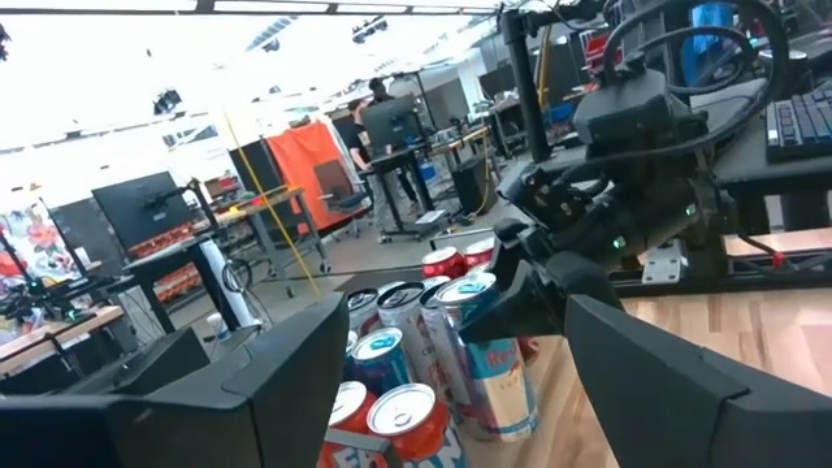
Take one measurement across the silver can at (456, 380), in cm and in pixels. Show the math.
Physical size ≈ 15.0 cm
Endpoints: (429, 290), (471, 429)
Size in pixels = √((471 − 429)² + (429 − 290)²) = 145 px
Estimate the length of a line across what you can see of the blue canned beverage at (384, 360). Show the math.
Physical size ≈ 4.6 cm
Endpoints: (356, 368), (404, 356)
Size in pixels = √((404 − 356)² + (368 − 356)²) = 49 px
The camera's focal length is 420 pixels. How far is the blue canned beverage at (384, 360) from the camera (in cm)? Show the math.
Depth = focal length × physical size ÷ size in pixels = 420 × 4.6 ÷ 49 = 39.4 cm
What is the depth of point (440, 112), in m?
5.427
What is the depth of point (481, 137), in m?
5.127
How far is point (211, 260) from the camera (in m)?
3.316
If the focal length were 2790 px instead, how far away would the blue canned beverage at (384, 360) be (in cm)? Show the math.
Depth = focal length × physical size ÷ size in pixels = 2790 × 4.6 ÷ 49 = 261.9 cm
